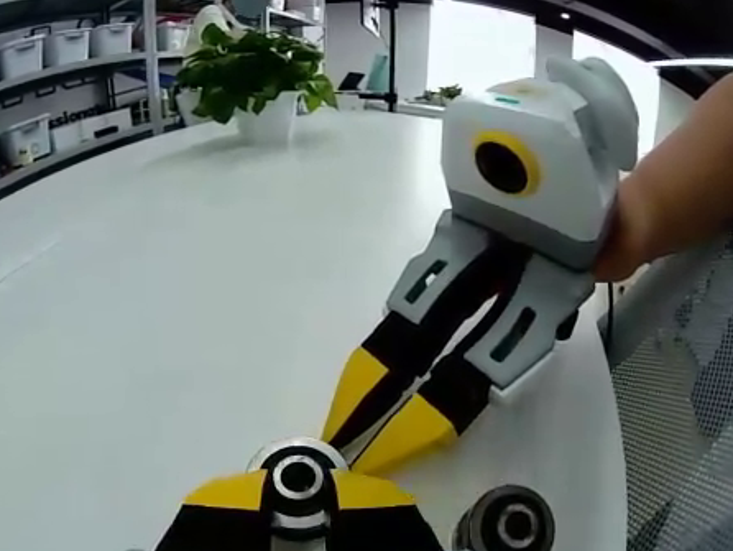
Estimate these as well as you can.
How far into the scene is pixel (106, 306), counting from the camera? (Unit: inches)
8.4 inches.
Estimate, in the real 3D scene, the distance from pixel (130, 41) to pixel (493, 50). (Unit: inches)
182.5 inches.
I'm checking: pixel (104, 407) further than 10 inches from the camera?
No.
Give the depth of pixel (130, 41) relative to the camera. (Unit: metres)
1.472 metres.
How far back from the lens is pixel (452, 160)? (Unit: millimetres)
137 millimetres.
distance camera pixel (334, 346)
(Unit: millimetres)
204 millimetres.
